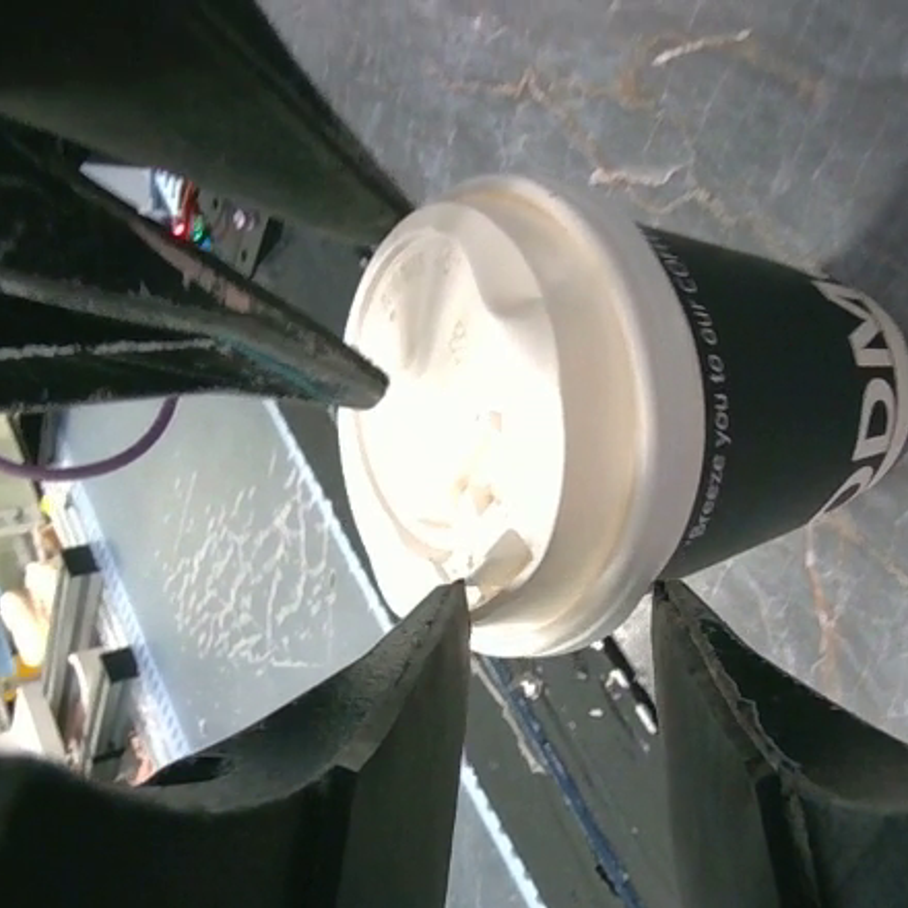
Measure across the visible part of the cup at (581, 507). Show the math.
Physical size ≈ 8.3 cm
Edge pixels: (530, 655), (677, 237)
Size in the image = √((677 − 530)² + (655 − 237)²) = 443 px
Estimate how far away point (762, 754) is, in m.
0.076
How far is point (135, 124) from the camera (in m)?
0.149
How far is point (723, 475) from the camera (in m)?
0.159
